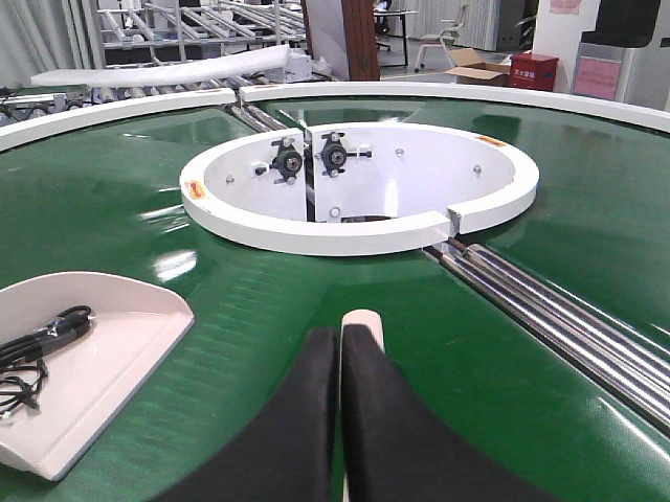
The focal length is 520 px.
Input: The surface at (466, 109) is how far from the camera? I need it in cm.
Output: Around 151.1 cm.
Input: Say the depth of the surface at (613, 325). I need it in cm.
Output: About 56.6 cm.
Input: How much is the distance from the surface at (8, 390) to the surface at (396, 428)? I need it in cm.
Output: About 52.3 cm.
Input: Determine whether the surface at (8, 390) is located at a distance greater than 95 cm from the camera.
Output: Nope.
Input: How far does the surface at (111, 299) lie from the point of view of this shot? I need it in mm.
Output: 583 mm or so.
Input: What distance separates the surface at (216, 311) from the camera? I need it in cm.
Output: Somewhere near 59.6 cm.
